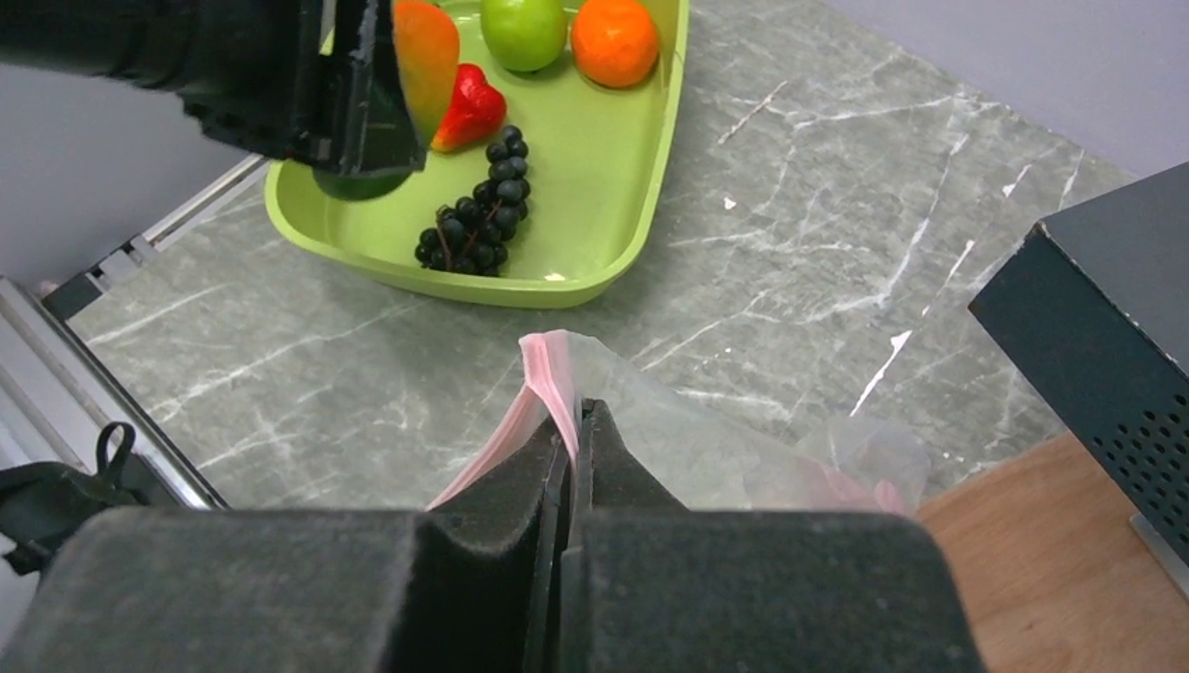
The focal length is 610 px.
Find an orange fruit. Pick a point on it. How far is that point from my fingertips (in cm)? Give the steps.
Where the fingertips would meet: at (581, 410), depth ≈ 14.9 cm
Orange fruit: at (613, 31), depth ≈ 52.9 cm
Forward = object depth − fingertip depth = 52.9 − 14.9 = 38.0 cm
Right of the fingertips ≈ 1.3 cm
Down from the fingertips ≈ -28.2 cm
Total distance = √(forward² + right² + down²) = √(38.0² + 1.3² + (-28.2)²) = 47.3 cm
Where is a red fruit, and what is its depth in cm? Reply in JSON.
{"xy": [477, 111], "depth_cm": 50.3}
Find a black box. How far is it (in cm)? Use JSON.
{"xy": [1078, 307], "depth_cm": 16.8}
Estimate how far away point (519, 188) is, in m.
0.47
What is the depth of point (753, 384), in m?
0.46
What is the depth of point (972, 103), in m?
0.58
